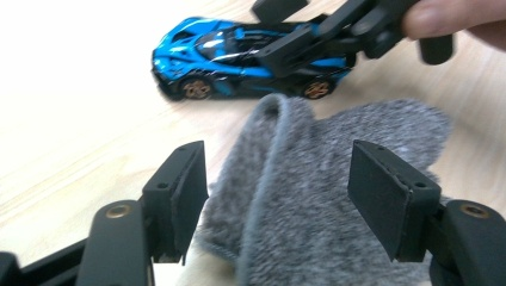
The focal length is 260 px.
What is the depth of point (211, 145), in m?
0.172
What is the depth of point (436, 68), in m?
0.256
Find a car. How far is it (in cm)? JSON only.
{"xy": [205, 64], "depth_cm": 17.7}
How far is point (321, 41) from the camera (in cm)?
15.1
